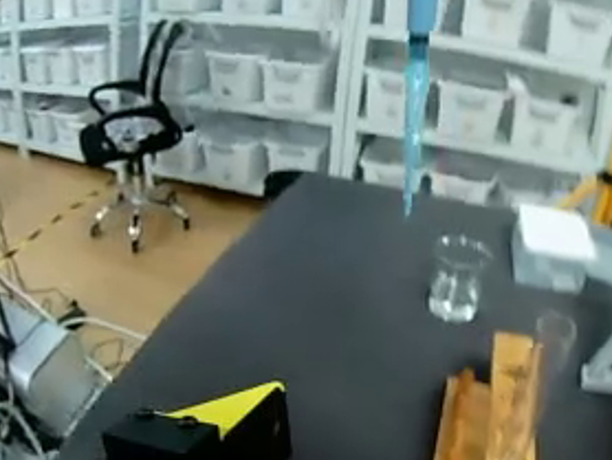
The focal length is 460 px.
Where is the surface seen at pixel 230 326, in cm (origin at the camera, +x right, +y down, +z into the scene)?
(-9.0, 10.7, 52.0)

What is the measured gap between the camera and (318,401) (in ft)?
1.40

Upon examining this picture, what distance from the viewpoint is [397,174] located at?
2.10 m

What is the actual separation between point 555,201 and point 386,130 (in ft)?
2.87

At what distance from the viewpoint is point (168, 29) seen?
6.123 ft

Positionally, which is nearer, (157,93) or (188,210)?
(157,93)

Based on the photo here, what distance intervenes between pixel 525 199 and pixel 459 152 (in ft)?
1.27

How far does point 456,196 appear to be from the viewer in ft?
6.65

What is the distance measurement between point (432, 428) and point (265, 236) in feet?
1.27

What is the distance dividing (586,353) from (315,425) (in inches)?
12.76

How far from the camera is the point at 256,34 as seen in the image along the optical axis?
2356mm

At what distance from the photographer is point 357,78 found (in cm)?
192.0

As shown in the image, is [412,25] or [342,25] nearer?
[412,25]

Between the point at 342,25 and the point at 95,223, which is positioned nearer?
the point at 342,25

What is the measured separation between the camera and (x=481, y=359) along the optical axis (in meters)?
0.47

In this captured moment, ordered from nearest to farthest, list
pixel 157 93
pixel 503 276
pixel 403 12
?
pixel 503 276 → pixel 403 12 → pixel 157 93

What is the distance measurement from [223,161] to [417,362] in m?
1.97

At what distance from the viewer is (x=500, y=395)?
12.46 inches

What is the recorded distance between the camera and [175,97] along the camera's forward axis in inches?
90.32

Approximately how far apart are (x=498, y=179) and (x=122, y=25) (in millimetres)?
2177

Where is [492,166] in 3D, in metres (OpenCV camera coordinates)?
(0.876, -0.310, 2.073)

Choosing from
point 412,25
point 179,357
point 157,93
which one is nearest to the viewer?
point 412,25

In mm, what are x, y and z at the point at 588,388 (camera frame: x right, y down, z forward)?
(290, 175, 406)
